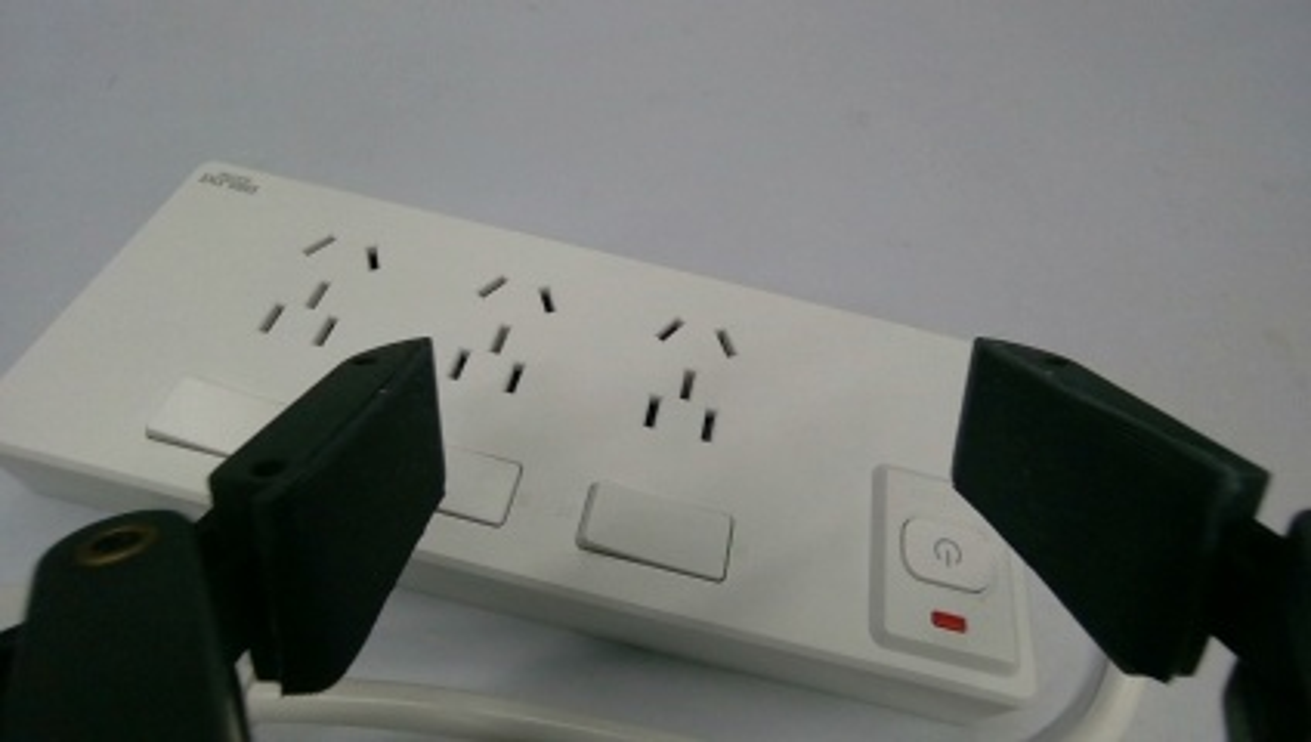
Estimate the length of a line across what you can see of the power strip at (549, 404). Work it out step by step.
Physical span ≈ 8.5 cm
Endpoints: (500, 607), (587, 253)
Span in the image = √((587 - 500)² + (607 - 253)²) = 365 px
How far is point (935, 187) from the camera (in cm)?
23.6
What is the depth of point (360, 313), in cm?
15.4
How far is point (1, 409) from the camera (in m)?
0.133
